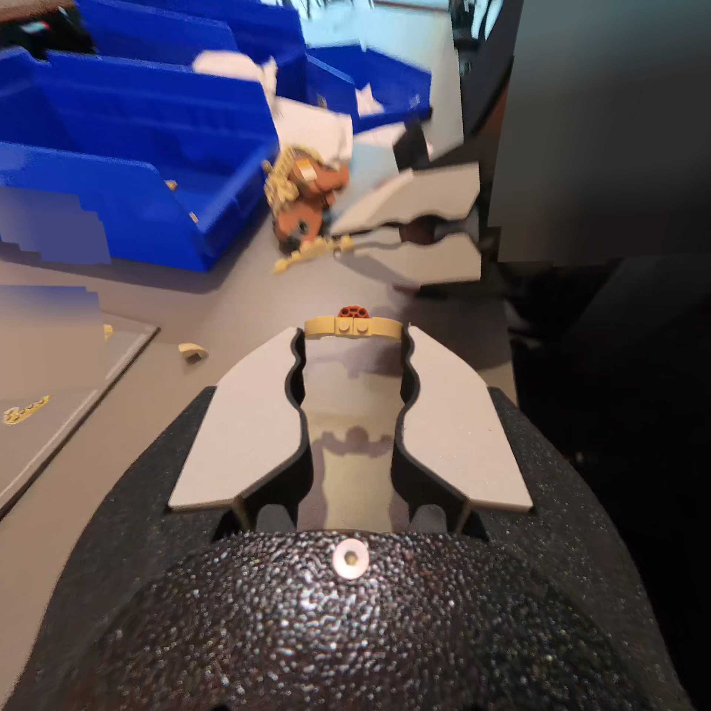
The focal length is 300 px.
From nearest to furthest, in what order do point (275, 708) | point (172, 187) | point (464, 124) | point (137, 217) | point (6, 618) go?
point (275, 708)
point (6, 618)
point (137, 217)
point (172, 187)
point (464, 124)

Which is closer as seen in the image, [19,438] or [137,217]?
[19,438]

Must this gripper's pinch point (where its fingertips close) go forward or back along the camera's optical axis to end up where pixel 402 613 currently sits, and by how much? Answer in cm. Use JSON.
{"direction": "back", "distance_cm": 10.0}

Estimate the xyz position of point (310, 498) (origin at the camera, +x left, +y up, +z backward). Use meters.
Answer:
(0.028, -0.089, -0.186)

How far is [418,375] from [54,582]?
216 millimetres

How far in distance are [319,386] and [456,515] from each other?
0.175 metres

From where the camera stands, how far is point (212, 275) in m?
0.294

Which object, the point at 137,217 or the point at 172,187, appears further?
the point at 172,187

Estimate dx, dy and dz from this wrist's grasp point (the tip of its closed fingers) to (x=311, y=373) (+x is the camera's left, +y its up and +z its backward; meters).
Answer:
(0.035, -0.025, -0.095)

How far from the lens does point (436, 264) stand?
181 millimetres

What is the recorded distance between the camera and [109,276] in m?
0.283

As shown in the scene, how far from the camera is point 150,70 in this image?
328 millimetres

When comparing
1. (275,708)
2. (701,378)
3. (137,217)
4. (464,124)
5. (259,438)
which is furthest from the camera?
(464,124)

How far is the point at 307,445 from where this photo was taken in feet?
0.245

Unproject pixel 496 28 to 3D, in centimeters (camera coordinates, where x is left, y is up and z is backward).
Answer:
(-37.3, 86.5, -79.0)

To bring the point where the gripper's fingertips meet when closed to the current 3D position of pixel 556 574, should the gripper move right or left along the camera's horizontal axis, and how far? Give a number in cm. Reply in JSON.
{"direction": "right", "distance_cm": 3.5}

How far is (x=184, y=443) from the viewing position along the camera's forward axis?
0.240ft

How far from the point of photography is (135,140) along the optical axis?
1.259 feet

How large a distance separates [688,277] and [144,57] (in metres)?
0.757

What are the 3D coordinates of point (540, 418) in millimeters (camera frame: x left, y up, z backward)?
(-150, -51, -243)

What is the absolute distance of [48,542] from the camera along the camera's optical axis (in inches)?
6.48

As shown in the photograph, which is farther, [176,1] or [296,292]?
[176,1]

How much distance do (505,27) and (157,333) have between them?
1043 mm

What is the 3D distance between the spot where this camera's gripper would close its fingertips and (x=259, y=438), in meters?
0.079

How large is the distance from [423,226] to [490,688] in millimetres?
200

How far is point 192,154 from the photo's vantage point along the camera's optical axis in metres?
0.386

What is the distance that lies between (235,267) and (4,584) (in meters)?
0.262
